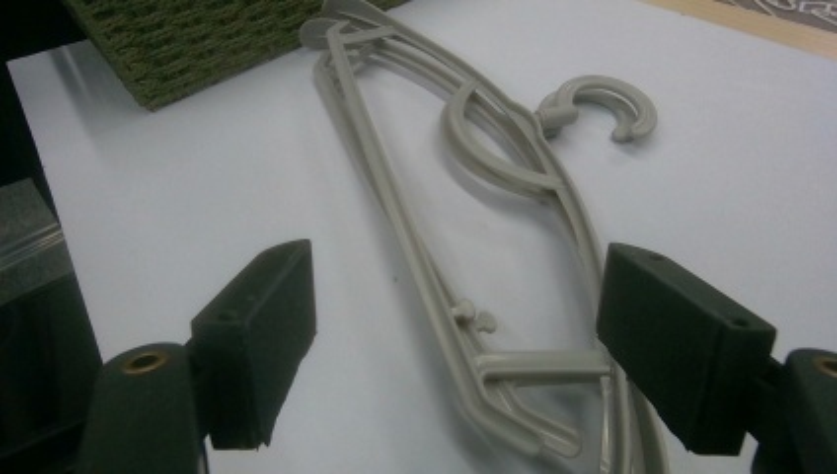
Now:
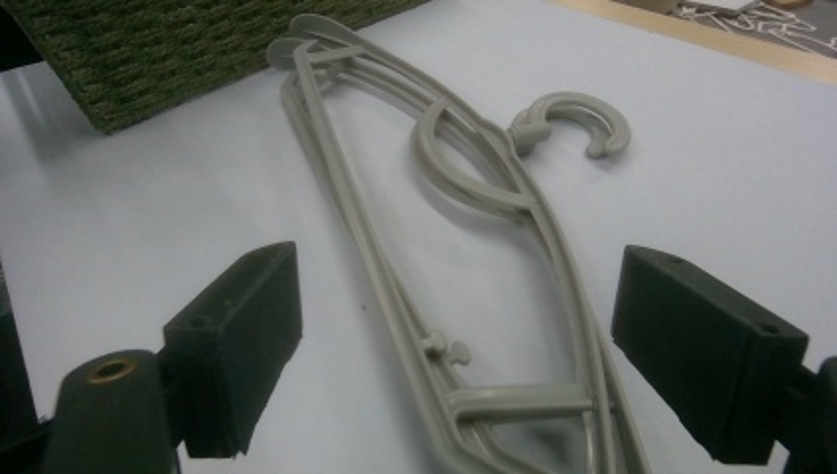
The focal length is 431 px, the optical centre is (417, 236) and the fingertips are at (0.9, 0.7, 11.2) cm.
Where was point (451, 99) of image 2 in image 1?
[479, 81]
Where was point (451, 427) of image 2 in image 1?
[478, 385]
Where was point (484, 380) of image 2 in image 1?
[509, 346]
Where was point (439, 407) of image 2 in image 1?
[467, 368]
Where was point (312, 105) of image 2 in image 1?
[346, 86]
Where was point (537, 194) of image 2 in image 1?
[563, 175]
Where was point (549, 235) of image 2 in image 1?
[574, 215]
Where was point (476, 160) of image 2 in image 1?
[504, 142]
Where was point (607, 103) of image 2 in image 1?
[634, 87]
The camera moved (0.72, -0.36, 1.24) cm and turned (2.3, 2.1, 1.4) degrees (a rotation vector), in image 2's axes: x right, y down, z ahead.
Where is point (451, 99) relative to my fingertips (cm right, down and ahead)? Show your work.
Same point in image 1: (479, 81)
Lens distortion: small
With the camera's turn undone = (479, 81) rotated by (-2.3, -2.1, -1.4) degrees = (459, 100)
Shift in x = 459 - 451 = 8 px, too small to triangulate
Depth ~ 30.3 cm
Right of the camera = (x - centre x) * depth / focal length = (451 - 417) * 30.3 / 431 = 2.4 cm
Down from the camera = (y - centre y) * depth / focal length = (99 - 236) * 30.3 / 431 = -9.6 cm
From the fingertips = (right, down, depth) - fingertips = (2.4, -9.6, 30.3) - (0.9, 0.7, 11.2) = (1.5, -10.3, 19.1) cm
Is that point where the fingertips would close? no
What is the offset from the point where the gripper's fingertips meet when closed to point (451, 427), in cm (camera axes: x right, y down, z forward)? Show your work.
Same point in image 1: (478, 385)
Lens distortion: small
With the camera's turn undone = (478, 385) rotated by (-2.3, -2.1, -1.4) degrees = (467, 403)
Shift in y = 403 - 427 = -24 px
Pixels from centre = 403 - 236 = 167 px
Depth = (focal length * move down - pixels from centre * move ahead) / shift = (431 * (-0.36) - 167 * 1.24) / (-24) = (-155.16 - 207.08) / (-24) = -362.24 / (-24) = 15.1 cm
Right of the camera = (x - centre x) * depth / focal length = (451 - 417) * 15.1 / 431 = 1.2 cm
Down from the camera = (y - centre y) * depth / focal length = (427 - 236) * 15.1 / 431 = 6.7 cm
From the fingertips = (right, down, depth) - fingertips = (1.2, 6.7, 15.1) - (0.9, 0.7, 11.2) = (0.3, 6.0, 3.9) cm
Is that point where the fingertips would close? no
